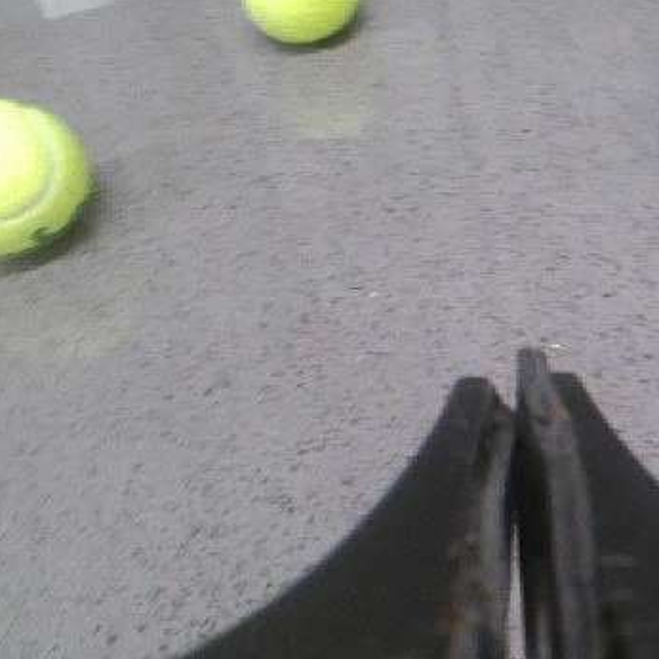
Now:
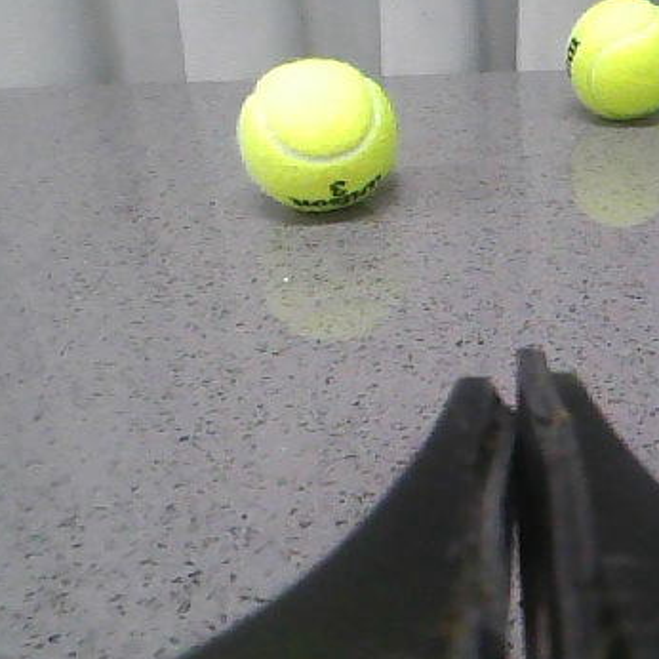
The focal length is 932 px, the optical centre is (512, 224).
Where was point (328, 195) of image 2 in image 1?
[32, 243]
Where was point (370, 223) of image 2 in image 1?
[84, 254]
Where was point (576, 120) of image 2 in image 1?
[265, 52]
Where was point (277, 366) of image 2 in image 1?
[40, 468]
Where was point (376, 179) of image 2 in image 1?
[77, 209]
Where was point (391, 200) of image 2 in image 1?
[99, 216]
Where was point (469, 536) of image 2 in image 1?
on the gripper
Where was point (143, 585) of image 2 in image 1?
out of view
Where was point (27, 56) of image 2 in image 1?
out of view
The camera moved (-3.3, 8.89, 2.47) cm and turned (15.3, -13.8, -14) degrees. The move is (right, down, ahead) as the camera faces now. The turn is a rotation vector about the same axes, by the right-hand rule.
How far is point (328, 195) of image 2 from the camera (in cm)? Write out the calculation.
Same point in image 1: (32, 243)
Lens distortion: small
Without the rotation = (32, 243) rotated by (-15.3, 13.8, 14) degrees = (260, 399)
Parallax in y = 399 − 195 = 204 px
Pixels from centre = 399 − 224 = 175 px
Depth = (focal length × move down − pixels from centre × move ahead) ÷ parallax = (932 × 8.89 − 175 × 2.47) ÷ 204 = (8285.48 − 432.25) ÷ 204 = 7853.23 ÷ 204 = 38.5 cm
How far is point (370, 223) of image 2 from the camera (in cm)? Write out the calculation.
Same point in image 1: (84, 254)
Lens distortion: small
Without the rotation = (84, 254) rotated by (-15.3, 13.8, 14) degrees = (299, 422)
Parallax in y = 422 − 223 = 199 px
Pixels from centre = 422 − 224 = 198 px
Depth = (focal length × move down − pixels from centre × move ahead) ÷ parallax = (932 × 8.89 − 198 × 2.47) ÷ 199 = (8285.48 − 489.06) ÷ 199 = 7796.42 ÷ 199 = 39.2 cm
